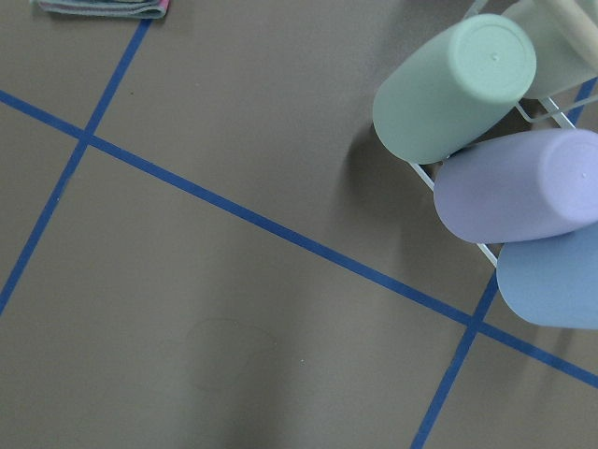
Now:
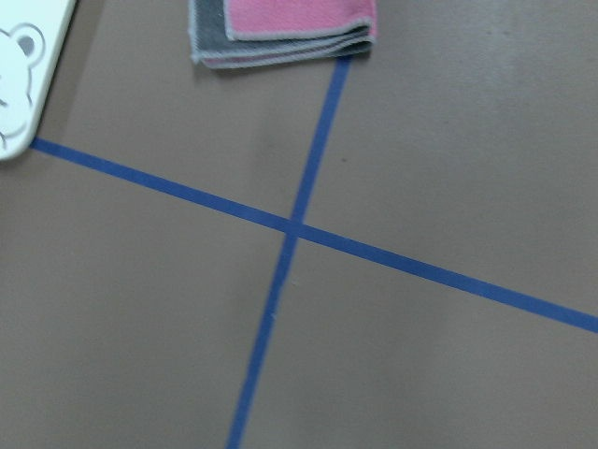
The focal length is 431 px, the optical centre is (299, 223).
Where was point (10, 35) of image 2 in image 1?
out of view
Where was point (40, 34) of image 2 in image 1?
out of view
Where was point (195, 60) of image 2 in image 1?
[31, 1]
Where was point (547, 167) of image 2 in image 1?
[266, 120]
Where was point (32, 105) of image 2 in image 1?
out of view
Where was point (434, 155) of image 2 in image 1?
[194, 100]
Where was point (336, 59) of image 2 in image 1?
[140, 20]
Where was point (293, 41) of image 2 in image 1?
[108, 2]
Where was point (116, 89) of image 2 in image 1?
out of view
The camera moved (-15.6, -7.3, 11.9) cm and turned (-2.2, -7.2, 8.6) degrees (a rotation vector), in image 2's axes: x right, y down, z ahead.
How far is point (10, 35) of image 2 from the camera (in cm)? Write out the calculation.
Match in image 1: out of view, so can't triangulate
Depth by eye ≈ 34.7 cm
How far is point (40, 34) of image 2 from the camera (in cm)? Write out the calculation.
Match in image 1: out of view, so can't triangulate
Depth by eye ≈ 34.2 cm
